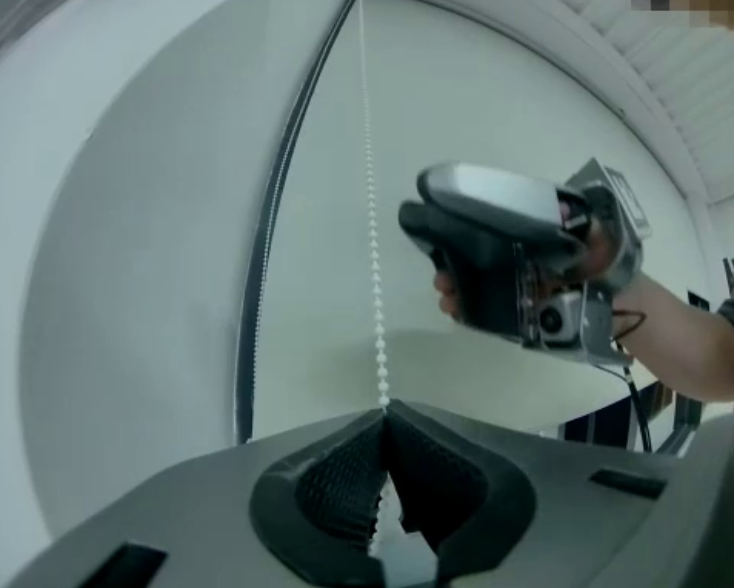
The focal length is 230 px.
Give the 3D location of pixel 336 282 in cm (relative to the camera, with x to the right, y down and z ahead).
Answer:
(-3.4, -1.3, 25.7)

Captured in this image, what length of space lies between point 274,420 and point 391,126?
17.13 inches

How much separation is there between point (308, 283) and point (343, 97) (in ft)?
1.092

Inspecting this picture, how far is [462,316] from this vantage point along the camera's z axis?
15.5 cm

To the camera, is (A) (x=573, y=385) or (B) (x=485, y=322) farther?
(A) (x=573, y=385)

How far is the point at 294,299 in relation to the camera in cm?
24.7

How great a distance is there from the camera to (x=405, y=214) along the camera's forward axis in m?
0.138

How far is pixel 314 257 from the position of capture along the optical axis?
0.854ft

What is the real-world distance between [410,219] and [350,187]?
7.23 inches

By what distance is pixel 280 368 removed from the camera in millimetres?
229

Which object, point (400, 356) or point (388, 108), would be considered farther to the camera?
point (388, 108)

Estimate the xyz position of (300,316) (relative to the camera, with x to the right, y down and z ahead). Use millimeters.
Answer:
(-71, 24, 244)

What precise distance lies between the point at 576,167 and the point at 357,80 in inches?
21.30

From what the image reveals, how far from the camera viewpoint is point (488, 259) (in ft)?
0.480

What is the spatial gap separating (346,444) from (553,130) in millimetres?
775

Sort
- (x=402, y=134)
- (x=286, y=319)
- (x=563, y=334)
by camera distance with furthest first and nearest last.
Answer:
(x=402, y=134)
(x=286, y=319)
(x=563, y=334)

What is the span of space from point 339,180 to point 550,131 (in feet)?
1.909

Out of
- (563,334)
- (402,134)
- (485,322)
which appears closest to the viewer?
(563,334)

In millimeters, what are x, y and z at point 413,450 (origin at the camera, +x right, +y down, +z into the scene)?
(18, 62, 80)

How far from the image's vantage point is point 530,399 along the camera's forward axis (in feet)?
0.845

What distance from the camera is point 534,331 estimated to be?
13.3cm

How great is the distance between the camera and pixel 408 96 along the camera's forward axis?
0.351 meters

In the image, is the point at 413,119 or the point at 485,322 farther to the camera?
the point at 413,119
